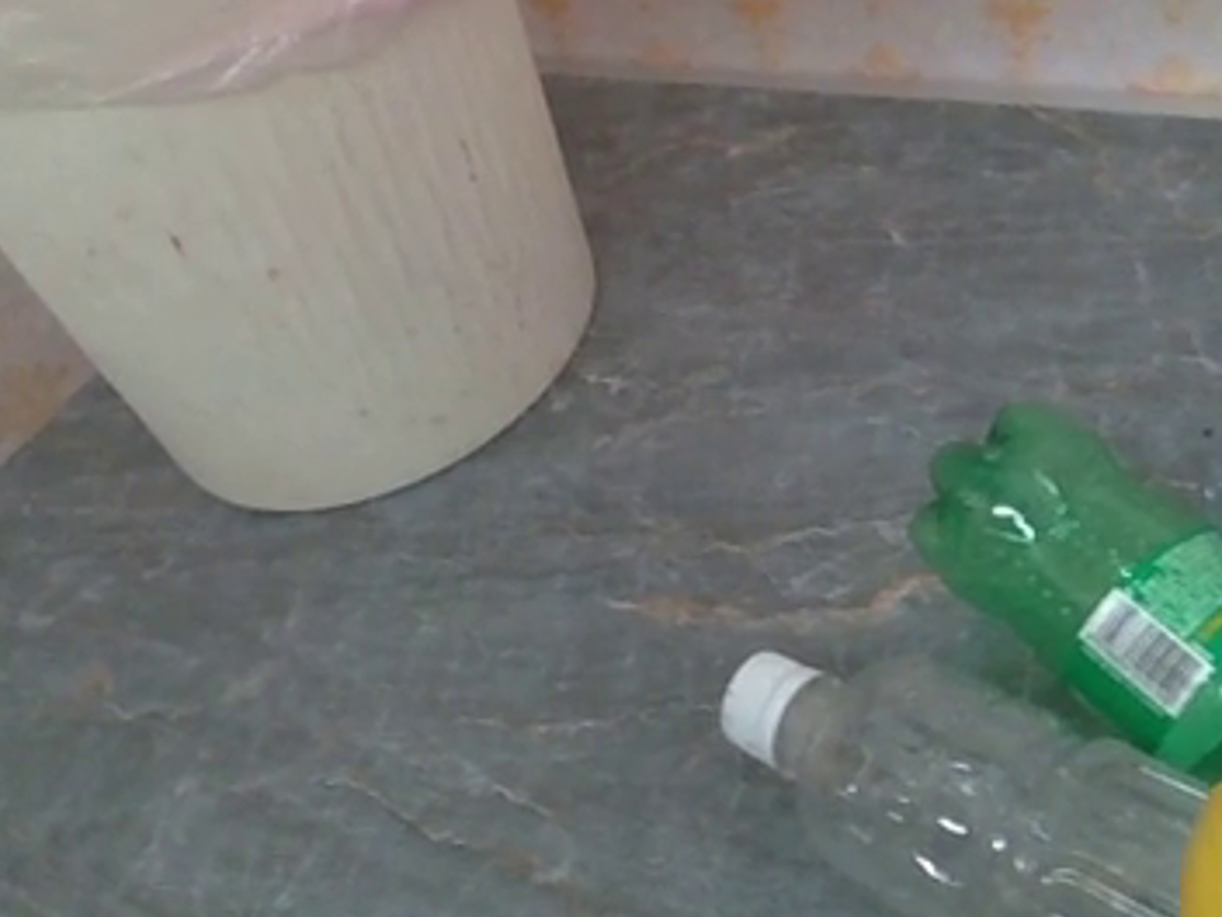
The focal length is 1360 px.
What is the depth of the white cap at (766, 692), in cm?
39.0
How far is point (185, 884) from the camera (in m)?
0.46
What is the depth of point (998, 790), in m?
0.33
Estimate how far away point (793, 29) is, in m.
0.73
